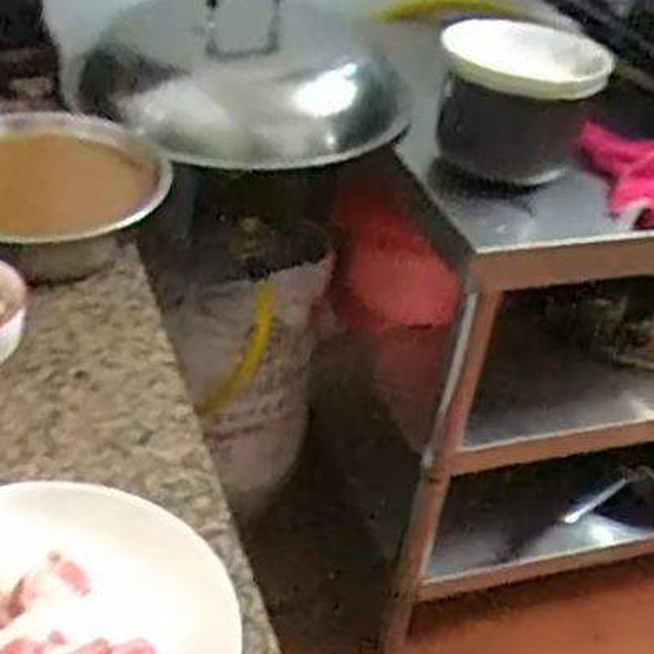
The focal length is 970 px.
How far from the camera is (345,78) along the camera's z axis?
1.17 meters

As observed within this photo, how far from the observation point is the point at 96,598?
574 millimetres

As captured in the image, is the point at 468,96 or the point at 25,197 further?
the point at 468,96

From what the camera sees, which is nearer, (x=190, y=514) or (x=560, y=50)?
(x=190, y=514)

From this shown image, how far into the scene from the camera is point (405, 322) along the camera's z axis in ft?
4.38

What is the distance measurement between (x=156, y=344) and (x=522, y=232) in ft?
1.32

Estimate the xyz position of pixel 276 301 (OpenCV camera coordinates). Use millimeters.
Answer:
(-72, -36, 1376)

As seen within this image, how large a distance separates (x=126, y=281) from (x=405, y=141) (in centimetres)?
40.4

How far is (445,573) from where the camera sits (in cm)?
141.2

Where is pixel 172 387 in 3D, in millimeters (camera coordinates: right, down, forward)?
(-122, 48, 756)

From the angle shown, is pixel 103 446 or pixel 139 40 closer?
pixel 103 446

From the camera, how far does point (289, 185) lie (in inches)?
44.47

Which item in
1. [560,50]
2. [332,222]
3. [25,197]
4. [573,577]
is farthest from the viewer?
[573,577]

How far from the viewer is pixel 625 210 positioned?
1.05m

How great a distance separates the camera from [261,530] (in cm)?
147.1

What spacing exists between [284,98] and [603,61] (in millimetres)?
350

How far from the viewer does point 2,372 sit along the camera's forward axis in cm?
75.2

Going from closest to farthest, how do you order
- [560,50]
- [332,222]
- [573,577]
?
[560,50] < [332,222] < [573,577]

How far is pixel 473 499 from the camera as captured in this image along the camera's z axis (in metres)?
1.34

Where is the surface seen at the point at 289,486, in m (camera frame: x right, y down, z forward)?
(-0.056, 0.240, 1.445)

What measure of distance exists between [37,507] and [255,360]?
0.76m

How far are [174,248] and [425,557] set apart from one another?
1.867ft

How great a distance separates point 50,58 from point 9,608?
2.500 ft
